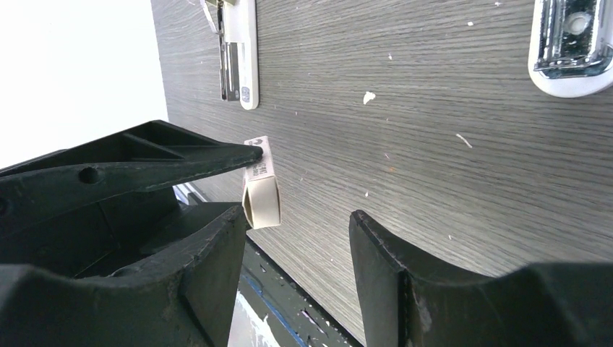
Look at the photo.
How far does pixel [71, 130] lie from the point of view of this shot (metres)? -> 0.644 m
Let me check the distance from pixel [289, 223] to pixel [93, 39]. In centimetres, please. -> 60.4 cm
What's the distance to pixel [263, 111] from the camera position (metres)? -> 0.306 m
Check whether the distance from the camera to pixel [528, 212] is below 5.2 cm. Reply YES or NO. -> NO
